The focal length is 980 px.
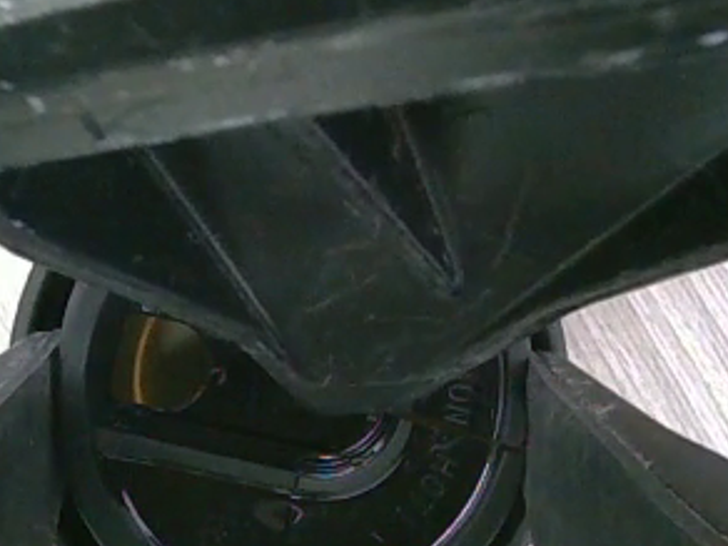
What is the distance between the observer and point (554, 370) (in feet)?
0.439

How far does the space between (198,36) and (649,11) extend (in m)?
0.021

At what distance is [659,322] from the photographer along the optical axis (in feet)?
0.839

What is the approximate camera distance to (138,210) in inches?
3.07

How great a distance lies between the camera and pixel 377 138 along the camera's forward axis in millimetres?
73

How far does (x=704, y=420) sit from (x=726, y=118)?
20.4 cm

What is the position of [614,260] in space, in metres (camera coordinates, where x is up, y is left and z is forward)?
(0.001, -0.020, 0.078)

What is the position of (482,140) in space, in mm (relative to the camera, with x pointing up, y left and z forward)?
(10, -9, 73)

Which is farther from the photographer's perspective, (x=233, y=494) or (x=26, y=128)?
(x=233, y=494)

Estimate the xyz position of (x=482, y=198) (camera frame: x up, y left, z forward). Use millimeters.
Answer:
(6, -9, 78)

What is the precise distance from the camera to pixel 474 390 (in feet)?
0.508

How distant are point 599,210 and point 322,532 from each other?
0.095m

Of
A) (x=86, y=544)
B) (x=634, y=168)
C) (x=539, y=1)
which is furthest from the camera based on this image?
(x=86, y=544)

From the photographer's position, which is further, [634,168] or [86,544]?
[86,544]

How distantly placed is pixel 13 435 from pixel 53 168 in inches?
2.33

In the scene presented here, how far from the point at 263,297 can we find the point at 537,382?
0.194 feet

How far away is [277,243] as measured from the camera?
0.276 ft

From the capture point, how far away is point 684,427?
25.5cm

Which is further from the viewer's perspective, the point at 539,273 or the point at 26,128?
the point at 539,273

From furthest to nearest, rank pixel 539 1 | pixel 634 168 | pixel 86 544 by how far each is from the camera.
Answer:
pixel 86 544
pixel 634 168
pixel 539 1

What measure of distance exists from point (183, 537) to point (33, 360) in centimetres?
3.9

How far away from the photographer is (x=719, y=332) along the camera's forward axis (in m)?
0.258

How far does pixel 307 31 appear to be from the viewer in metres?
0.046
